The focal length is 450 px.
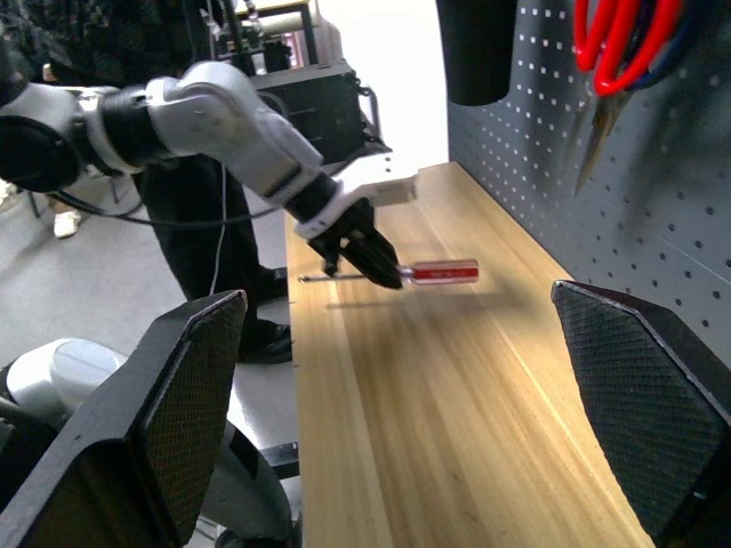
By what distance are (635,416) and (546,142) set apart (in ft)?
1.37

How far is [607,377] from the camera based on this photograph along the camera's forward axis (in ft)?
0.27

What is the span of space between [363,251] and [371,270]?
21 mm

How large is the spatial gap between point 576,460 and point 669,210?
178 millimetres

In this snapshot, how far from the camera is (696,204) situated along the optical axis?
281 mm

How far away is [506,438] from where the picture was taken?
303 mm

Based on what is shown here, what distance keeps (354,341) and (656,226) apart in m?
0.25

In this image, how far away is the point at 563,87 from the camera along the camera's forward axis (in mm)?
388

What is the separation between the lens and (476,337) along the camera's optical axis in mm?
387

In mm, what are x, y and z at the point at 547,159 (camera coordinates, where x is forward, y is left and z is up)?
(445, -186, 113)

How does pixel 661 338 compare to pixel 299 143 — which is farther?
pixel 299 143

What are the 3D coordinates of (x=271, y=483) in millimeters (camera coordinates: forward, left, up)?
(574, 113, -268)

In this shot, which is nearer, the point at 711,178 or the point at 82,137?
the point at 711,178

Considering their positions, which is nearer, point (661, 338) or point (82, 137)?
point (661, 338)

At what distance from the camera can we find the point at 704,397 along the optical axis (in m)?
0.06

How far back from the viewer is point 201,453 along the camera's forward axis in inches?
2.93

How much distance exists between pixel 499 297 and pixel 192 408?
1.274 ft

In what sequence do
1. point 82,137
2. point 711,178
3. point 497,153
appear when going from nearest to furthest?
point 711,178 < point 82,137 < point 497,153

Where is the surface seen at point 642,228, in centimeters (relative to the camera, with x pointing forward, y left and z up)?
(33.5, -21.1, 3.4)

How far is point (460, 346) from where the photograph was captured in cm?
38.0

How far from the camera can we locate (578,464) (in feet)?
0.92

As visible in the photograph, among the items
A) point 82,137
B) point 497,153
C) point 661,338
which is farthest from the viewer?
point 497,153

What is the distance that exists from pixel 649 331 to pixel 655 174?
0.29 metres
